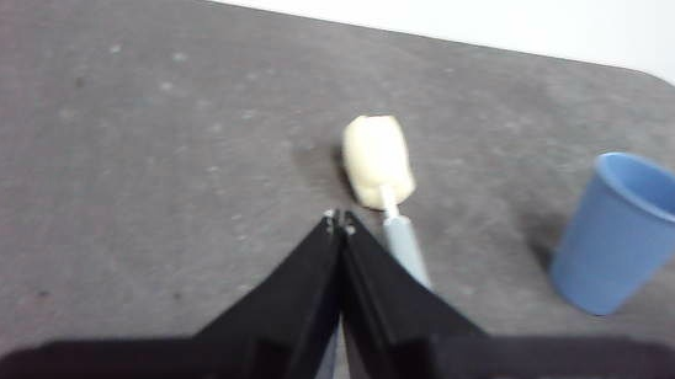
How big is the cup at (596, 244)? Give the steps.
Physical size ≈ 12.7 cm
Opposite edges: (554, 284), (671, 173)
Size in the image = √((671 - 554)² + (284 - 173)²) = 161 px
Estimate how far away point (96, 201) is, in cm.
38.5
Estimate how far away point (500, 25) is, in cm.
95.6
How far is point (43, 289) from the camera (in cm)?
31.4
